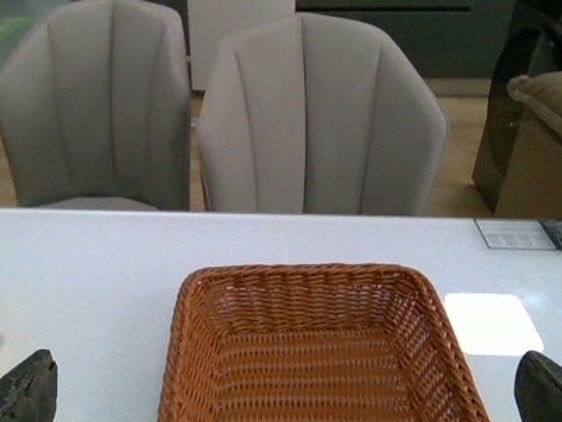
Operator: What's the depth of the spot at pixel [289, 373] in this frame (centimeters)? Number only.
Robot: 53.1
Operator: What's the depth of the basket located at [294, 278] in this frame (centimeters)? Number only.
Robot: 57.2
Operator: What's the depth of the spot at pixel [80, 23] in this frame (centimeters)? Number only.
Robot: 116.7
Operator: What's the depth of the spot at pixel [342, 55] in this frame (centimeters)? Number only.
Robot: 104.9
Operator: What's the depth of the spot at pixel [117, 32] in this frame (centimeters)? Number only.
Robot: 116.4
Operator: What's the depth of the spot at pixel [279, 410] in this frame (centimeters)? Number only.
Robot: 49.4
